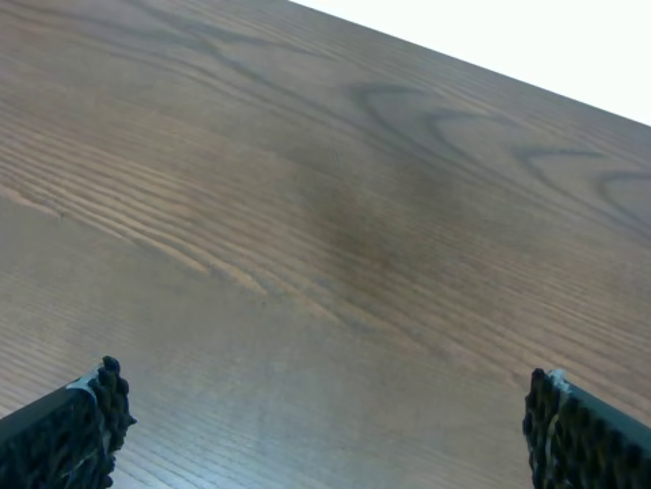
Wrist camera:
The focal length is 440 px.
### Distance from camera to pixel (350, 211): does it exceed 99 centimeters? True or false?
False.

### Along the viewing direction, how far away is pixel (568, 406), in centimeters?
It's roughly 8.6 centimeters from the lens.

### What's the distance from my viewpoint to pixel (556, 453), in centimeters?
It's about 8.9 centimeters away.

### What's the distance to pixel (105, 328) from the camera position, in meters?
Maybe 0.398 meters.

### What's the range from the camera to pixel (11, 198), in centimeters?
Its depth is about 43.3 centimeters.

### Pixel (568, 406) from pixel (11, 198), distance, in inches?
Close to 19.8 inches.

